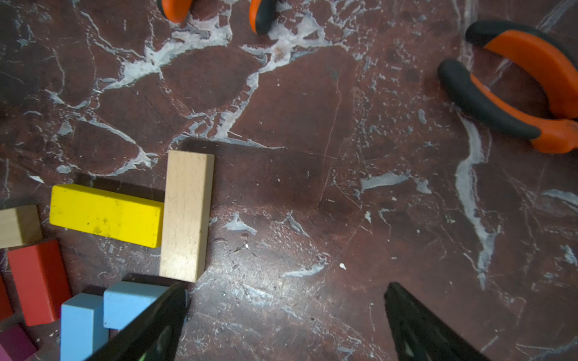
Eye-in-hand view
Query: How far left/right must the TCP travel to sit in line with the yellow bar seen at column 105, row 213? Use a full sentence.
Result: The left/right displacement of the yellow bar seen at column 105, row 213 relative to the tool tip is 0.138 meters to the left.
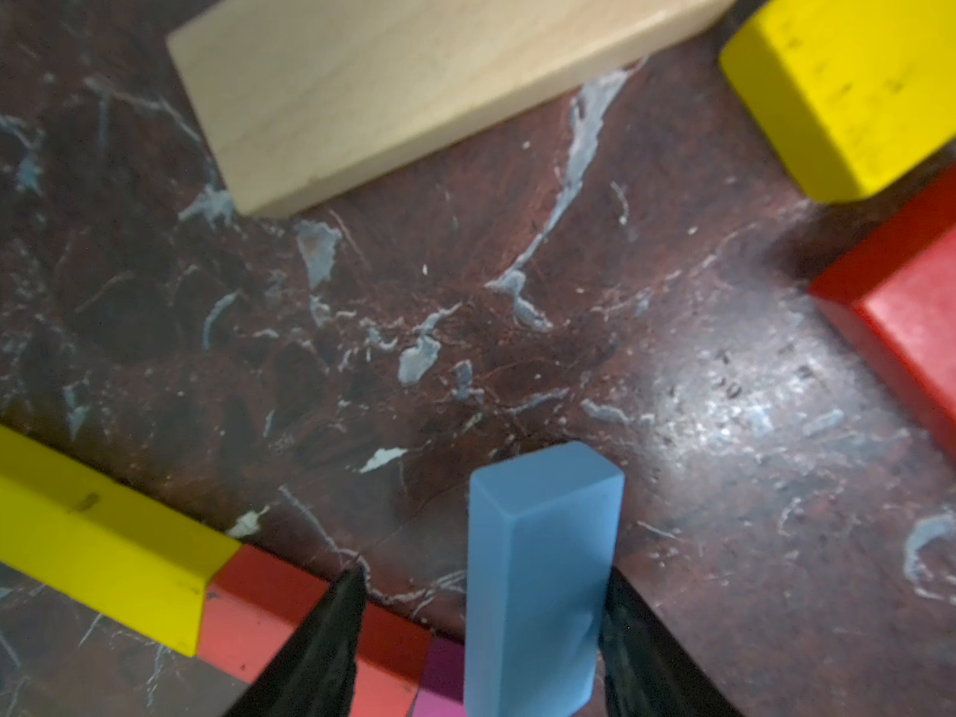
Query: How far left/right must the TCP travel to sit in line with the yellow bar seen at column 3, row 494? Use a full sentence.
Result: The left/right displacement of the yellow bar seen at column 3, row 494 relative to the tool tip is 0.128 meters to the left.
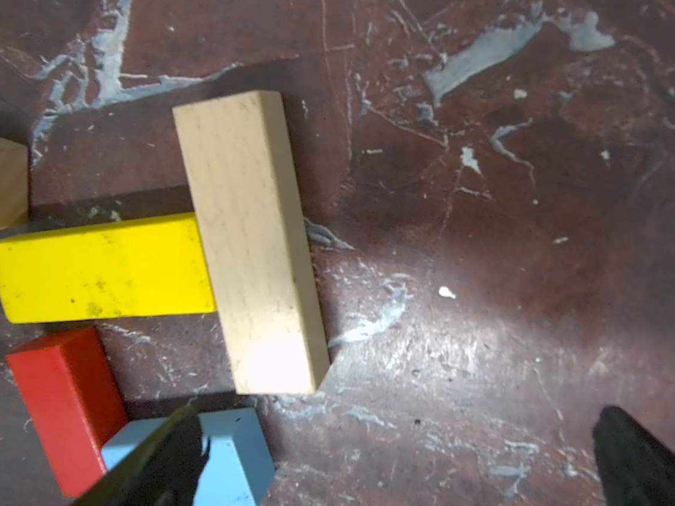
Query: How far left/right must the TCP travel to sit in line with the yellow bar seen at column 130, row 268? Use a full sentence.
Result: The left/right displacement of the yellow bar seen at column 130, row 268 relative to the tool tip is 0.091 meters to the left.
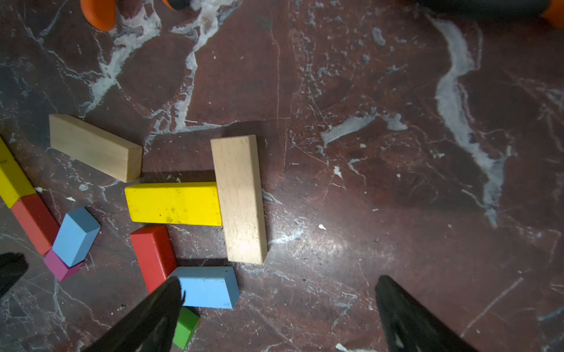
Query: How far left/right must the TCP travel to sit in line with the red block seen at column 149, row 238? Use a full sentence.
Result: The left/right displacement of the red block seen at column 149, row 238 relative to the tool tip is 0.114 meters to the left.
